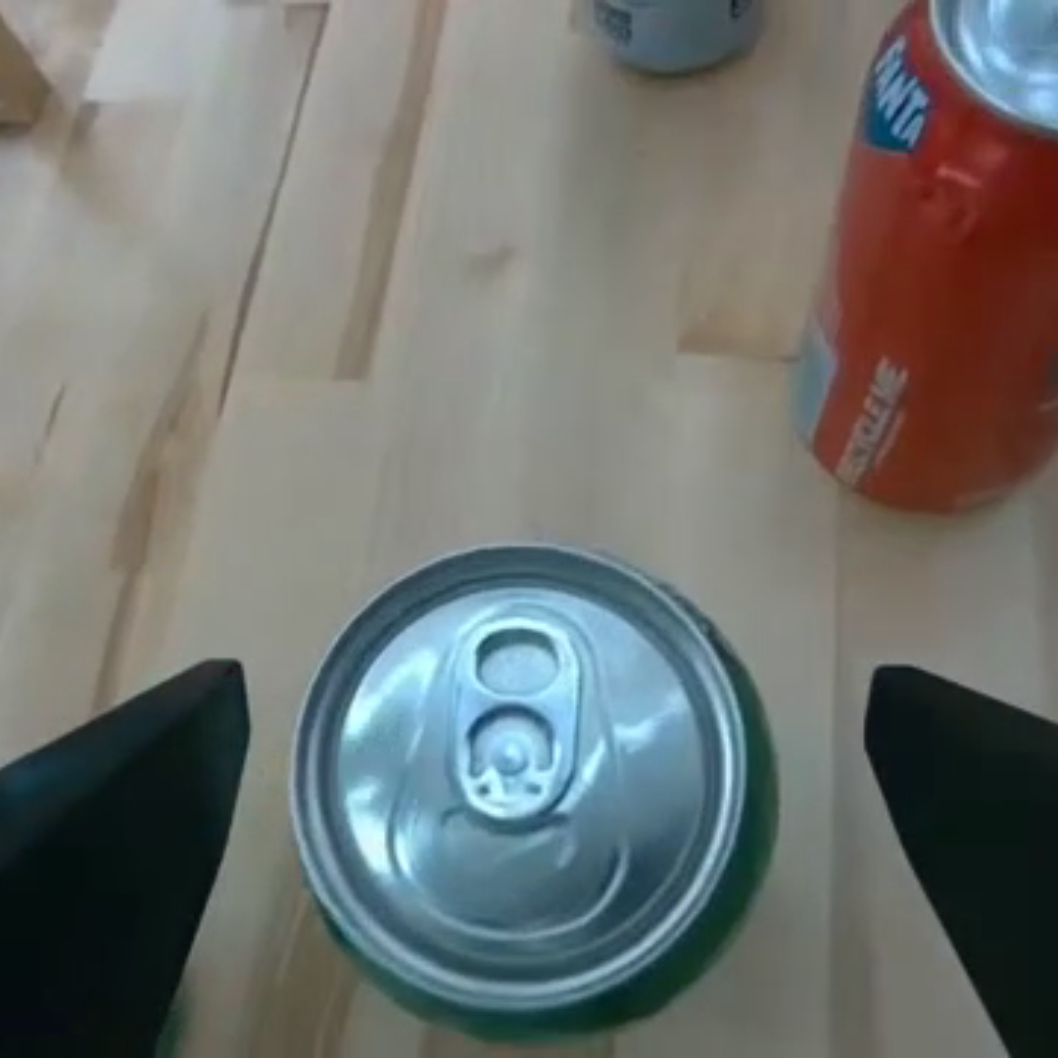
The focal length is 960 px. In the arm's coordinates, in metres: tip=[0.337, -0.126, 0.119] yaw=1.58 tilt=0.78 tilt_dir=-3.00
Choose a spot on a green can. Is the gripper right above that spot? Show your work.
Green can: pixel (524, 780)
Where the gripper would land: (562, 711)
Offset right in the picture ≈ -0.005 m
Offset up in the picture ≈ -0.008 m
Picture right, in the arm's axes = (cos(yaw), sin(yaw)) = (cos(1.58), sin(1.58)) = (-0.009, 1.000)
Picture up, in the arm's axes = (-sin(yaw), cos(yaw)) = (-1.000, -0.009)
Move = offset right · picture right + offset up · picture up = -0.005 · (-0.009, 1.000) + (-0.008) · (-1.000, -0.009) = (0.008, -0.005) m
Goal = tip + move = (0.337, -0.126) + (0.008, -0.005) = (0.345, -0.131) m
Distance to move = √(0.008² + (-0.005)²) = 0.009 m
Lined up (within 0.02 m)? 0.009 < 0.02, so yes
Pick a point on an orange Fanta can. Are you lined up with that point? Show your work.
Orange Fanta can: pixel (1053, 239)
Where the gripper would land: (562, 711)
Offset right in the picture ≈ 0.076 m
Offset up in the picture ≈ 0.071 m
Picture right, in the arm's axes = (cos(yaw), sin(yaw)) = (cos(1.58), sin(1.58)) = (-0.009, 1.000)
Picture up, in the arm's axes = (-sin(yaw), cos(yaw)) = (-1.000, -0.009)
Move = offset right · picture right + offset up · picture up = 0.076 · (-0.009, 1.000) + 0.071 · (-1.000, -0.009) = (-0.072, 0.075) m
Goal = tip + move = (0.337, -0.126) + (-0.072, 0.075) = (0.265, -0.051) m
Distance to move = √((-0.072)² + 0.075²) = 0.104 m
Lined up (within 0.02 m)? 0.104 ≥ 0.02, so no
